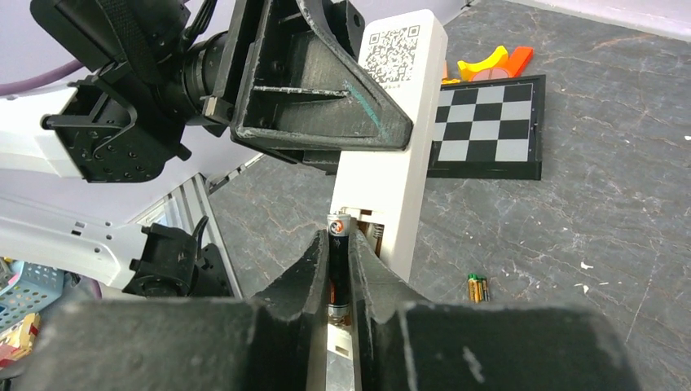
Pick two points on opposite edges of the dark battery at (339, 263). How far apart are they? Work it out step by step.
True span: about 4.1 cm
Edges: (339, 213), (339, 317)
Apparent span = 317 - 213 = 104 px
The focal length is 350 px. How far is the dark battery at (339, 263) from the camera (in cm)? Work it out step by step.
Distance = focal length * true span / apparent span = 350 * 4.1 / 104 = 13.8 cm
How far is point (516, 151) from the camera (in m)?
0.431
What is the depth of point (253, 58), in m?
0.171
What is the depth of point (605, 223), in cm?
37.9
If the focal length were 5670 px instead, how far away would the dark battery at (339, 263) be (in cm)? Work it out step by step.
Distance = focal length * true span / apparent span = 5670 * 4.1 / 104 = 223.5 cm
